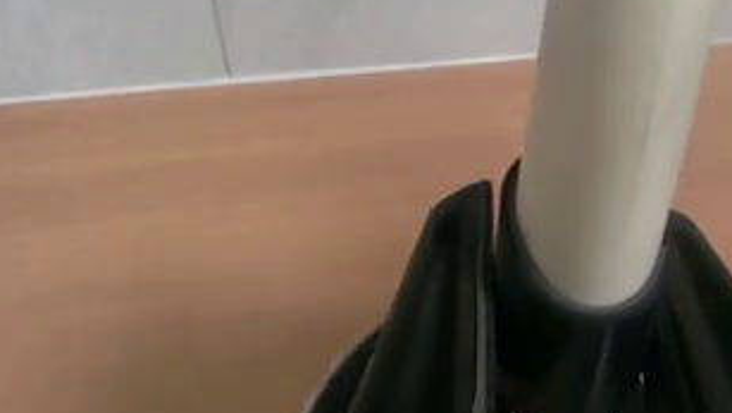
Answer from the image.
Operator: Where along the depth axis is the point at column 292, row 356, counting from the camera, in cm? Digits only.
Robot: 46.1
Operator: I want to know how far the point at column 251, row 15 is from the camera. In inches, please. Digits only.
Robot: 25.6
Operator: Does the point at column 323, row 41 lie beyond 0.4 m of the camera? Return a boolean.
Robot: true
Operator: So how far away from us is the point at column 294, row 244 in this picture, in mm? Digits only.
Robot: 530
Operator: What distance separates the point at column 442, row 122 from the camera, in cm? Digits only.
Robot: 61.6
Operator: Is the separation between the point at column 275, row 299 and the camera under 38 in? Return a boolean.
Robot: true
